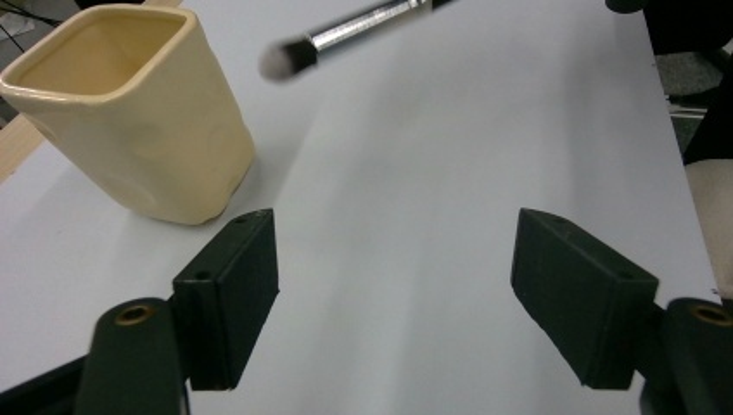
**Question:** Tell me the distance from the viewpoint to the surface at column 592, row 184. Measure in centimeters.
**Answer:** 24.9 centimeters or so.

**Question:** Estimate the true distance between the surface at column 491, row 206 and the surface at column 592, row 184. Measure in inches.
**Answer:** About 2.8 inches.

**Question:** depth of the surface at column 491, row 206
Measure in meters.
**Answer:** Estimated at 0.245 meters.

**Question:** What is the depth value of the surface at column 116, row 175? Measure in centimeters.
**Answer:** I'd estimate 21.4 centimeters.

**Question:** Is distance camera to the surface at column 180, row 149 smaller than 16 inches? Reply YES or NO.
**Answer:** YES

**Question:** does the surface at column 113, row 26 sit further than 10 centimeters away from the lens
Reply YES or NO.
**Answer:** YES

